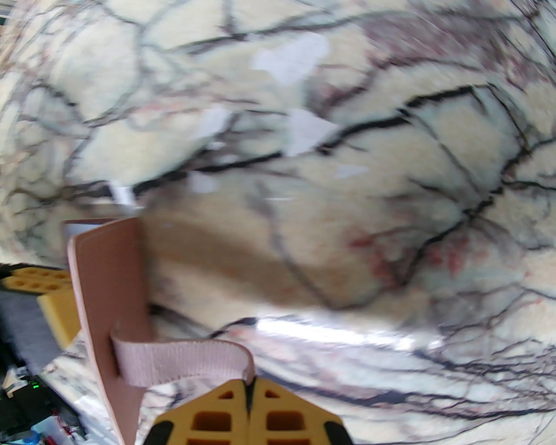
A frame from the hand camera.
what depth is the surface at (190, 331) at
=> 15.7 centimeters
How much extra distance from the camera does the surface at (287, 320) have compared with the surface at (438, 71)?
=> 4.3 centimeters
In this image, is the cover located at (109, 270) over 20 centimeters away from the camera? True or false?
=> false
